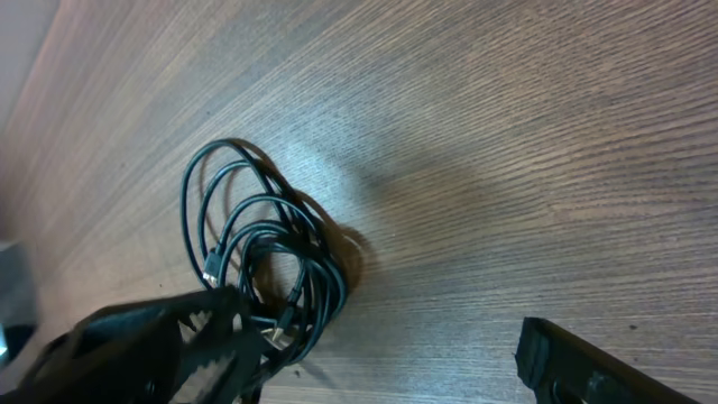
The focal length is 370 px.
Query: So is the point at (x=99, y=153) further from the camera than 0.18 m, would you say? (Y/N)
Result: Y.
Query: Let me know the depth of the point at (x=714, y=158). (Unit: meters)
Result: 0.135 m.
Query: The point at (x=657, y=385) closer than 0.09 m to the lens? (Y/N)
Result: Y.
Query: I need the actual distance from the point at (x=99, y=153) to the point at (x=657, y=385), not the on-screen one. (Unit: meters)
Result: 0.520 m.
